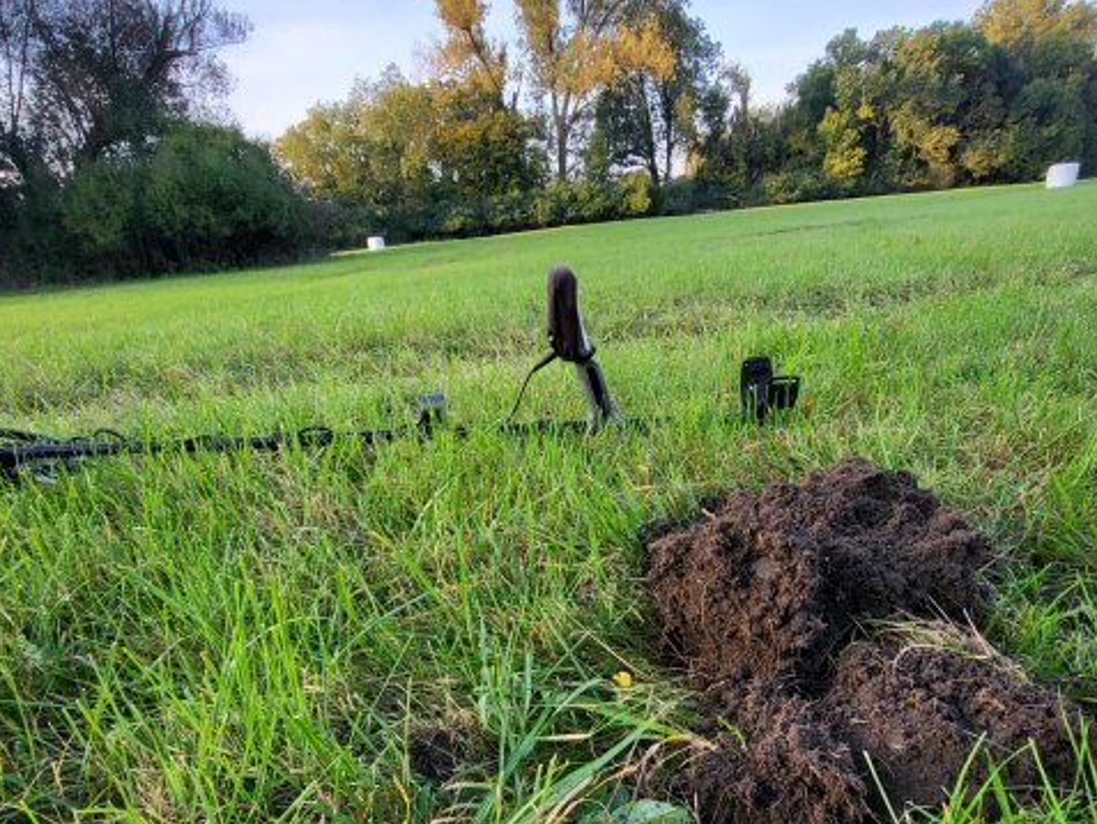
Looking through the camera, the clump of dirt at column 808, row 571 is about 53.6 centimetres away.
